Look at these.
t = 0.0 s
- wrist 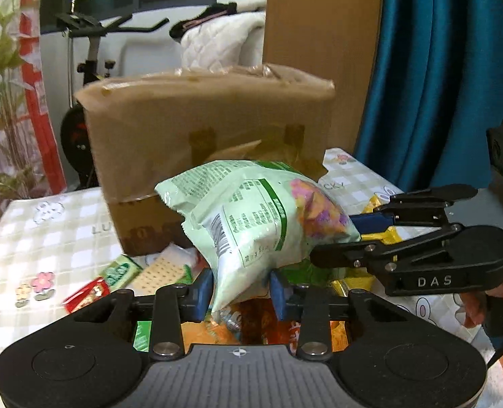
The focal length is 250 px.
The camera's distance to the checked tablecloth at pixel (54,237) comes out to 36 cm.
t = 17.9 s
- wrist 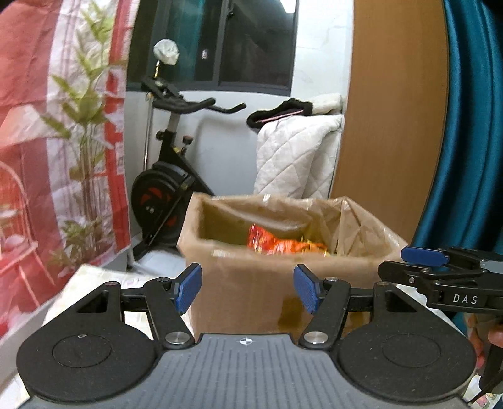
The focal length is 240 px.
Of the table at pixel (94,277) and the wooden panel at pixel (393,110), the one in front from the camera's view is the table.
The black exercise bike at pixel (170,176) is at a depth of 126 cm.
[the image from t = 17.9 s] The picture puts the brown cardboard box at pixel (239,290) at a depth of 27 cm.
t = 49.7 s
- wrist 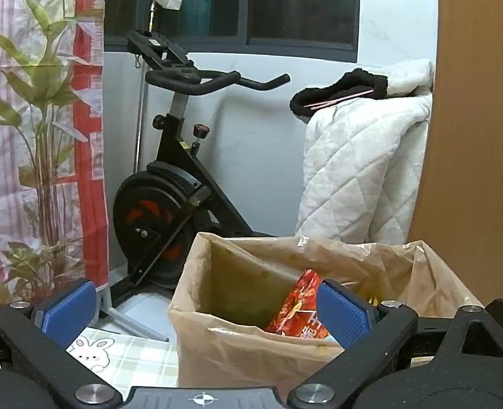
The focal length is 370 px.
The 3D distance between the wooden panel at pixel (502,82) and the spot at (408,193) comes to 38 cm.
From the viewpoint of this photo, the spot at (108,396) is 6 cm away.
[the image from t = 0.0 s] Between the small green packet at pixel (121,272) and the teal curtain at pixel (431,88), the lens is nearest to the small green packet.
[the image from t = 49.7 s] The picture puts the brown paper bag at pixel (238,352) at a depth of 28 cm.
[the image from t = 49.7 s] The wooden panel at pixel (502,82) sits 55 cm from the camera.
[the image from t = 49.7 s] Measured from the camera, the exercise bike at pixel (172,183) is 137 cm away.
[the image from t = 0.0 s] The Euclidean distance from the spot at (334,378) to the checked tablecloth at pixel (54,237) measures 48 cm.
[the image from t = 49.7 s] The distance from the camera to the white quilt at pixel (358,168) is 87 cm.
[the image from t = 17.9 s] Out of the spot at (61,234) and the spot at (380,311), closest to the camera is the spot at (380,311).
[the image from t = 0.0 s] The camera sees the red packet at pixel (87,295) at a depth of 25 cm.
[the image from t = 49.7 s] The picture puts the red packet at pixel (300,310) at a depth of 42 cm.
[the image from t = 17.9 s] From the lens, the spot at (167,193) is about 131 cm away.
